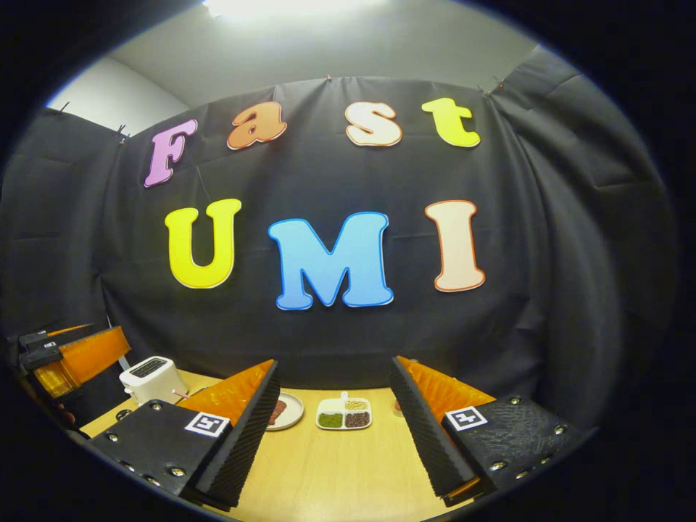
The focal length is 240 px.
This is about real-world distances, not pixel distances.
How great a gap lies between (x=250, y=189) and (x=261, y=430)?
0.729 metres

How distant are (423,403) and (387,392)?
716 mm

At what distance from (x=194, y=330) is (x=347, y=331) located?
1.803ft

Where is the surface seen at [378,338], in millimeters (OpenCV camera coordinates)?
(97, 266, 669)

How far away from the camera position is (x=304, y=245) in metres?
0.660

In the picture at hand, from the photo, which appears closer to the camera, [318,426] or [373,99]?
[318,426]

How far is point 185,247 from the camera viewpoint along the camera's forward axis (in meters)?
0.642

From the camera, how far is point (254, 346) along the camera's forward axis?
2.231 ft

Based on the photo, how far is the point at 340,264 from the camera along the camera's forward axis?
2.164 feet

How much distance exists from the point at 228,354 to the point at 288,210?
1.947ft

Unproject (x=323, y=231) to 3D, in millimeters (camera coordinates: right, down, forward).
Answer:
(-69, -96, 660)

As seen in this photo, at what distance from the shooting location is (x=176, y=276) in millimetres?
646

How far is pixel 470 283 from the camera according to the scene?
2.115ft

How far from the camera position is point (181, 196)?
2.137 feet

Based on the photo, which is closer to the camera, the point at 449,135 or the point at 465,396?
the point at 465,396

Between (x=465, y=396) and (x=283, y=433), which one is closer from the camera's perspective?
(x=465, y=396)

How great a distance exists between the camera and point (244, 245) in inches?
26.21

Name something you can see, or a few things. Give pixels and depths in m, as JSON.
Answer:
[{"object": "glossy white plastic toaster", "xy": [151, 378], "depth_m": 0.413}, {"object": "matt black cloth wall", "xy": [515, 304], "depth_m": 0.631}]
